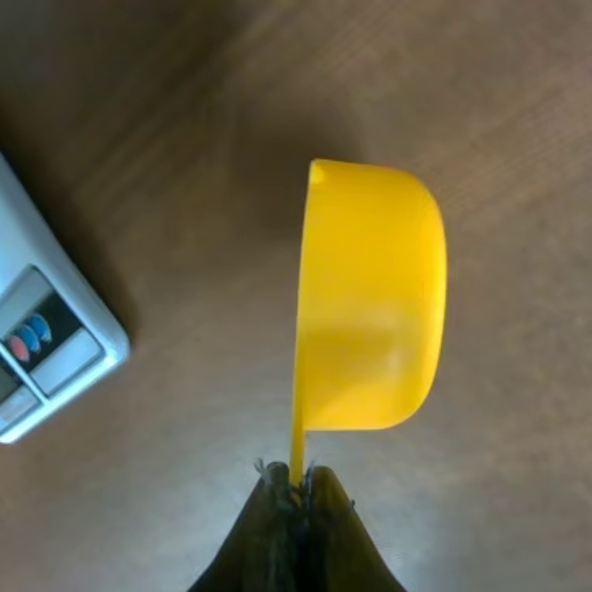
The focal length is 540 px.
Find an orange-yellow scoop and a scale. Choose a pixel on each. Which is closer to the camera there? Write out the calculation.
Orange-yellow scoop: pixel (370, 309), depth ≈ 10.3 cm
Scale: pixel (12, 328), depth ≈ 28.2 cm
Comparison: 10.3 < 28.2
Answer: orange-yellow scoop
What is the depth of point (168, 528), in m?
0.310
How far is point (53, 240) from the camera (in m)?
0.261
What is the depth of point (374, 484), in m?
0.231
